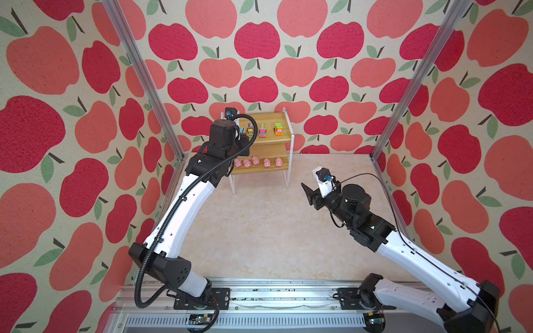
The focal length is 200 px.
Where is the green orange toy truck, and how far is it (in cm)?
(278, 129), 83.4 cm
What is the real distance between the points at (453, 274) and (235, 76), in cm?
98.0
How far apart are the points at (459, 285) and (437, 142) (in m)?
0.602
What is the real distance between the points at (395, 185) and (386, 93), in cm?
47.1
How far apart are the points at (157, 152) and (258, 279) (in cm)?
81.1
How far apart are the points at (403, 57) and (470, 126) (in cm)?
38.3
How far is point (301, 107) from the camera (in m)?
1.038
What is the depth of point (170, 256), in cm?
41.7
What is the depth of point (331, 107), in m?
1.041
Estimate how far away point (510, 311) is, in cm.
57.1
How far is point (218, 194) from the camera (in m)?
1.054
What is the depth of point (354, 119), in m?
1.090
